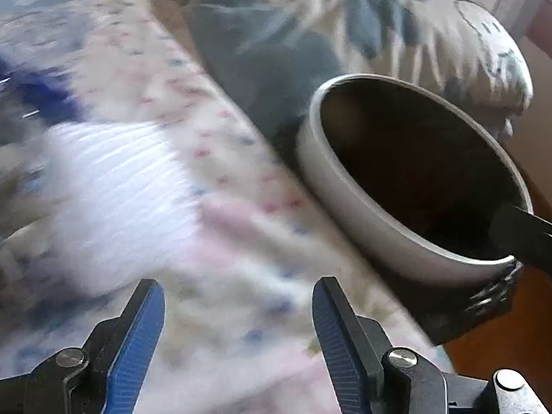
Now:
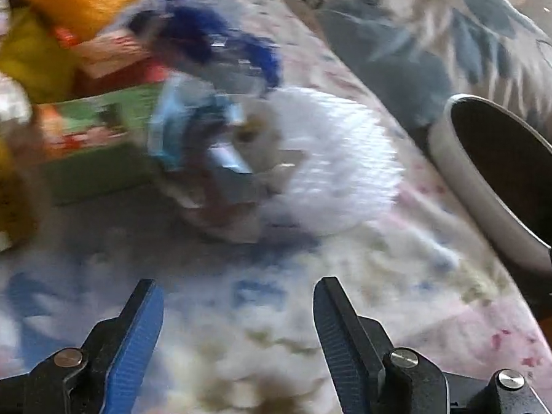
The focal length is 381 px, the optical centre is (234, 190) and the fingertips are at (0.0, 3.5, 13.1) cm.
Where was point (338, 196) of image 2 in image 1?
[100, 249]
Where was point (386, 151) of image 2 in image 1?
[170, 183]
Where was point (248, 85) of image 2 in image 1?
[22, 130]
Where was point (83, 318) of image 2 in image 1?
out of view
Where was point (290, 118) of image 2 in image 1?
[44, 166]
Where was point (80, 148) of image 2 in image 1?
out of view
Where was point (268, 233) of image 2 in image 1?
[46, 295]
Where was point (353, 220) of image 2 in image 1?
[142, 269]
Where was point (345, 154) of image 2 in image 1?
[98, 201]
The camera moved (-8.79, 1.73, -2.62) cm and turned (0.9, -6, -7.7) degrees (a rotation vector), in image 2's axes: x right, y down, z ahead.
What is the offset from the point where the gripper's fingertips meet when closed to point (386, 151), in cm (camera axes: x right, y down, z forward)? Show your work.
Match in image 1: (170, 183)
Lens distortion: small
With the camera's turn undone = (170, 183) rotated by (-0.9, 6, 7.7) degrees = (211, 183)
Disparity in x = 211 - 386 = -175 px
Pixels from centre = 211 - 234 = -23 px
Depth = (focal length · move right - pixels from centre · move ahead) / disparity = (381 · (-8.79) - (-23) · (-2.62)) / (-175) = (-3348.99 - 60.26) / (-175) = -3409.25 / (-175) = 19.5 cm
Right of the camera ≈ 8.3 cm
Down from the camera ≈ -2.1 cm
From the fingertips = (right, down, depth) - fingertips = (8.3, -2.1, 19.5) - (0.0, 3.5, 13.1) = (8.3, -5.6, 6.4) cm
If I closed now, would that point be between the fingertips? no
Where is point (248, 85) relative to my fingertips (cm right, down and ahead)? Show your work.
Match in image 1: (22, 130)
Lens distortion: too large to triangulate
Depth ≈ 20.4 cm
Right of the camera ≈ 0.7 cm
Down from the camera ≈ -5.8 cm
From the fingertips = (right, down, depth) - fingertips = (0.7, -5.8, 20.4) - (0.0, 3.5, 13.1) = (0.7, -9.3, 7.3) cm
If I closed now, would that point be between the fingertips? no
